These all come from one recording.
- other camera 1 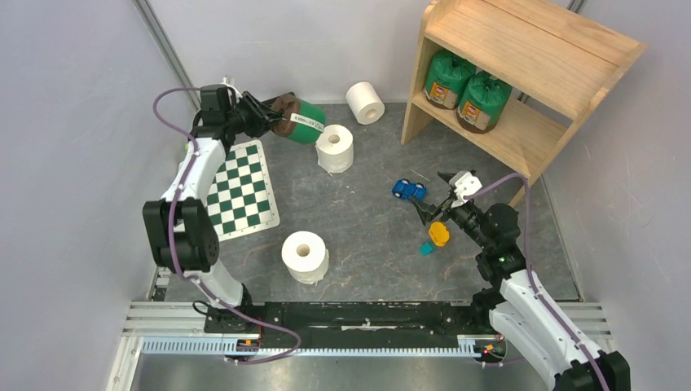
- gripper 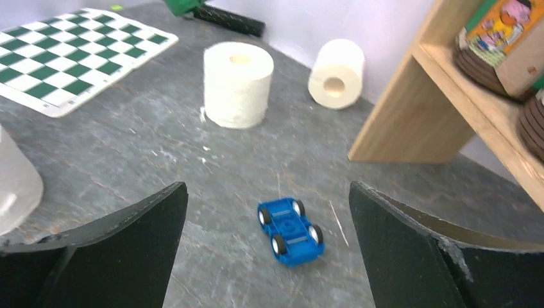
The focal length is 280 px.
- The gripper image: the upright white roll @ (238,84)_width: 10.7 centimeters.
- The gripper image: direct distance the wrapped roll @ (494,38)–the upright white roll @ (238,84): 30.2 centimeters.
